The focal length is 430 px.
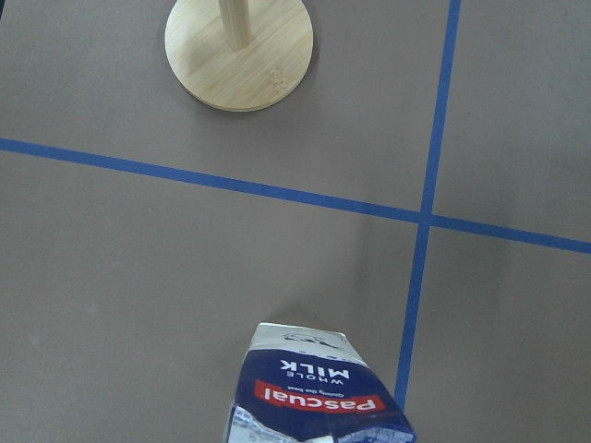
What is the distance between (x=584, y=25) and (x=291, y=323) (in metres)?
0.39

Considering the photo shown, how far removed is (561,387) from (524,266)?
10.8cm

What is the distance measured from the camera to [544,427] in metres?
0.36

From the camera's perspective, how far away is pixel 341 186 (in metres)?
0.38

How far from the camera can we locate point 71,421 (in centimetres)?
34.9

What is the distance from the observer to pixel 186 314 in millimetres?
360

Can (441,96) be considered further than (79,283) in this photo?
Yes

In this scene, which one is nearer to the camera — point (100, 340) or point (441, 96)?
point (100, 340)

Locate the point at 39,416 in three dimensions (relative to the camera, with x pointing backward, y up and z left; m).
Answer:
(-0.348, -0.157, 0.209)

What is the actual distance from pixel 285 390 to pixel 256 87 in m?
0.26

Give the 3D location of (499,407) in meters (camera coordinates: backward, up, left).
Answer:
(-0.364, -0.156, -0.173)

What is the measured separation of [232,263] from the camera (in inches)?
14.40

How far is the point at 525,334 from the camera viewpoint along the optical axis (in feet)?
1.22

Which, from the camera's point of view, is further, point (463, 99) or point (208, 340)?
point (463, 99)

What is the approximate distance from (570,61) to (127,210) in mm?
422

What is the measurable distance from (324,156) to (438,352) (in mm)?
195

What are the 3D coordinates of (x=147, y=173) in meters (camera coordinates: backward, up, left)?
(-0.370, 0.043, 0.128)

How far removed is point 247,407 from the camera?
18.3 centimetres

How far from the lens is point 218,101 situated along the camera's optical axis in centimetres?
36.8

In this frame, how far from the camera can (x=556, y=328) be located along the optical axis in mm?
372

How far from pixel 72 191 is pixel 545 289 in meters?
0.42
